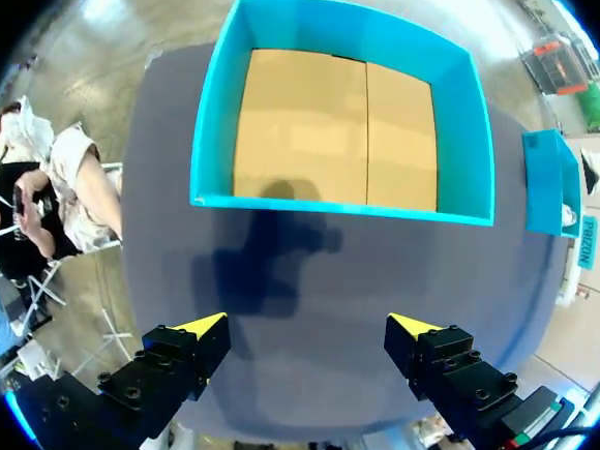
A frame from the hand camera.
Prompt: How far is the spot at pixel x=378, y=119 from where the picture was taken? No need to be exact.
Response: 33 centimetres

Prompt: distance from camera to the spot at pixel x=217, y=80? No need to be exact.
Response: 19 centimetres

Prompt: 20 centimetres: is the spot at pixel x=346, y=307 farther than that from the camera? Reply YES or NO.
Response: YES

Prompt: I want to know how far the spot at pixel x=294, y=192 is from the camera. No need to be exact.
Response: 33 centimetres

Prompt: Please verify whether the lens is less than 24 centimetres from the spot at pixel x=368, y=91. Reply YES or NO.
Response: NO

